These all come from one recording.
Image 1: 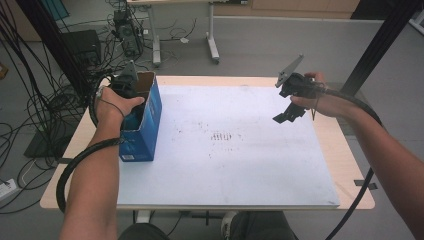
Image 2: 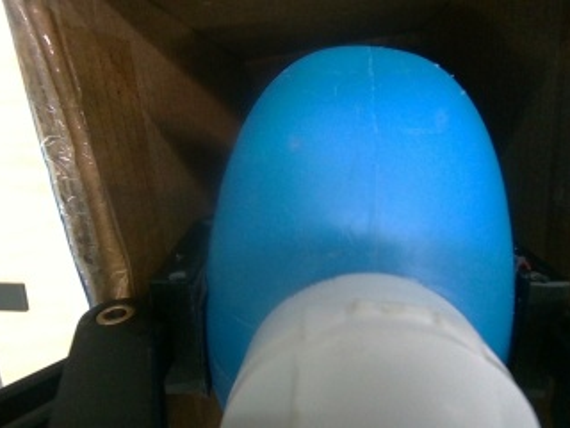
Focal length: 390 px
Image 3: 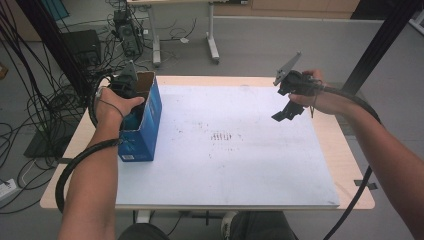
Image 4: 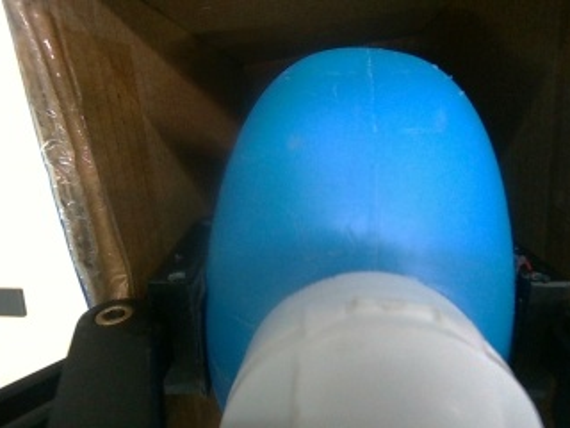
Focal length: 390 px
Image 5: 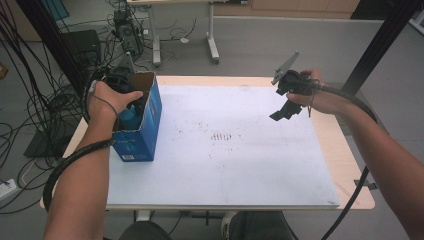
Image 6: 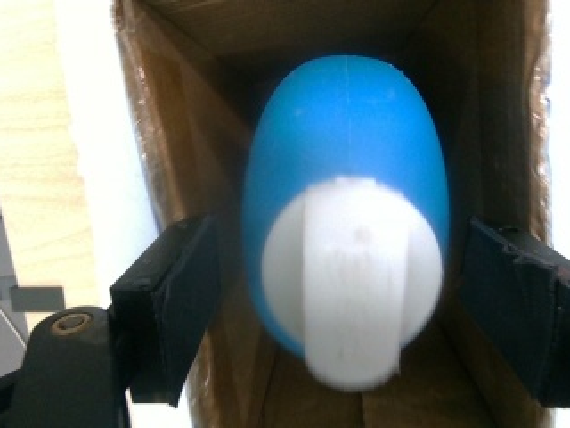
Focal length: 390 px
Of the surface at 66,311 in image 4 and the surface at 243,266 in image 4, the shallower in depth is the surface at 243,266 in image 4.
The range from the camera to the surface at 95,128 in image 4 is 6.4 cm.
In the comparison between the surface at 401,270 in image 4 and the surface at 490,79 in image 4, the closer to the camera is the surface at 401,270 in image 4.
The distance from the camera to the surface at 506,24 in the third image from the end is 8.9 cm.
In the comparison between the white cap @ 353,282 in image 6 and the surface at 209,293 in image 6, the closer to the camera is the white cap @ 353,282 in image 6.
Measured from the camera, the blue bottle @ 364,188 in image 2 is 6.3 cm away.
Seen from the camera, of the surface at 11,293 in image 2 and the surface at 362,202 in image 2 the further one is the surface at 11,293 in image 2.
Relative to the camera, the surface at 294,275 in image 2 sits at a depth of 6.6 cm.
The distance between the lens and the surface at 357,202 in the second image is 6.3 cm.
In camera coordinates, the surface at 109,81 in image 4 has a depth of 6.9 cm.
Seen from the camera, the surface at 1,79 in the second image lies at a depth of 25.2 cm.
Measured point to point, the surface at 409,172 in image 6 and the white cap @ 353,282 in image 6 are 2.6 cm apart.
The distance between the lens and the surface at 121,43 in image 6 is 9.5 cm.
